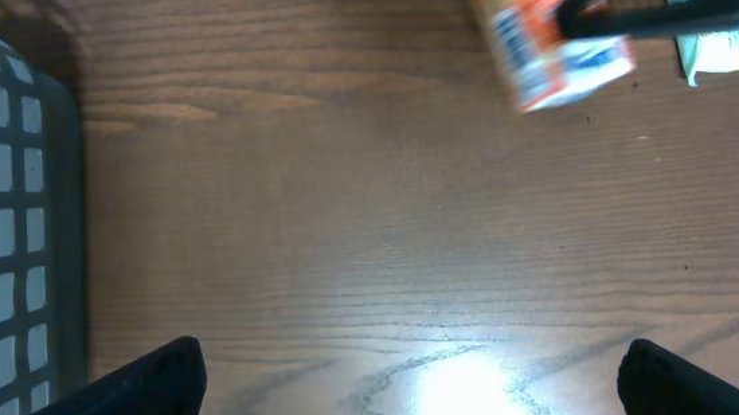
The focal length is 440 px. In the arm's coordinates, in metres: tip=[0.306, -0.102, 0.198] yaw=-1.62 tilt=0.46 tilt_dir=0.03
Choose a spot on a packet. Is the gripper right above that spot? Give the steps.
Packet: at (547, 34)
Going straight down, the gripper lands at: (419, 258)
Offset right in the picture ≈ 0.062 m
Offset up in the picture ≈ 0.120 m
Picture right, in the arm's axes = (cos(yaw), sin(yaw)) = (cos(-1.62), sin(-1.62)) = (-0.049, -0.999)
Picture up, in the arm's axes = (-sin(yaw), cos(yaw)) = (0.999, -0.049)
Move = offset right · picture right + offset up · picture up = 0.062 · (-0.049, -0.999) + 0.120 · (0.999, -0.049) = (0.117, -0.068) m
Goal = tip + move = (0.306, -0.102) + (0.117, -0.068) = (0.423, -0.170) m
Length of the move = √(0.117² + (-0.068)²) = 0.135 m
Lined up (within 0.02 m)? 0.135 ≥ 0.02, so no
